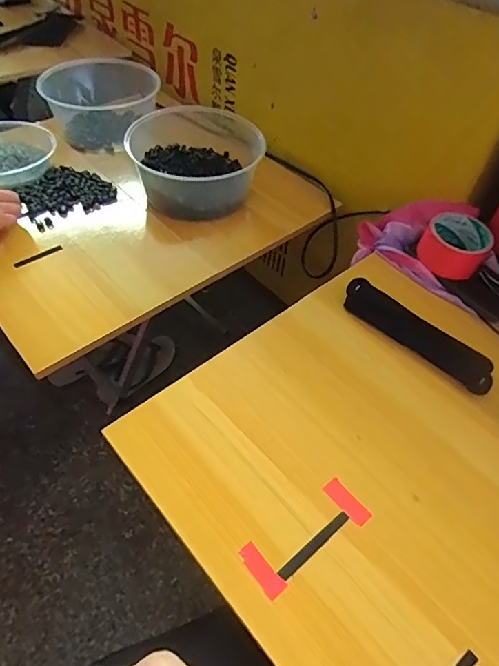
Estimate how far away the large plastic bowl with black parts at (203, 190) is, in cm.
79.0
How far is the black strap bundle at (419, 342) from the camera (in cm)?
56.0
